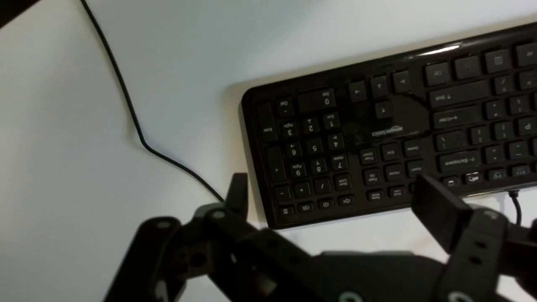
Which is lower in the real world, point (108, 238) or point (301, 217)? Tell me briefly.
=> Of point (108, 238) and point (301, 217), point (108, 238) is lower.
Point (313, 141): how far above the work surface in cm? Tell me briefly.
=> Measured up from the work surface, point (313, 141) is at 2.0cm.
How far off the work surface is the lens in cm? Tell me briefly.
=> The camera is 29.5cm above the work surface.
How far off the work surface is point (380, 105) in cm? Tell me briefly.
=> Point (380, 105) is 1.8cm above the work surface.
